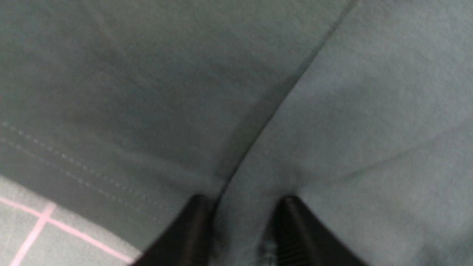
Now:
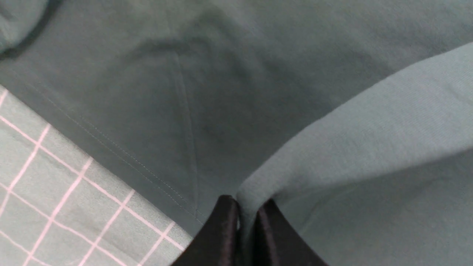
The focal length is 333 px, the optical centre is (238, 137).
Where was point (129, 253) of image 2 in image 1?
out of view
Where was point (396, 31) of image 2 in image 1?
out of view
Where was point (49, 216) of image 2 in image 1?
out of view
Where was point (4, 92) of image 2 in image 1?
out of view
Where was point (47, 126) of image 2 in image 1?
out of view
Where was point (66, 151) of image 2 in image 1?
out of view
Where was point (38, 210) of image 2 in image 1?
out of view
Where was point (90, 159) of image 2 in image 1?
out of view
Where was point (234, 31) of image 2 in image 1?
out of view
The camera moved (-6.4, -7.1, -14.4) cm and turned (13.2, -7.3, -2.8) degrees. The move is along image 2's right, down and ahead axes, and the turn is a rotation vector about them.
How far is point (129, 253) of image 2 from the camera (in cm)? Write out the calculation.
In image 1: out of view, so can't triangulate
Estimated depth ≈ 27.0 cm
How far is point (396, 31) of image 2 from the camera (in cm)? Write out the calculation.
In image 1: out of view, so can't triangulate
Estimated depth ≈ 20.2 cm
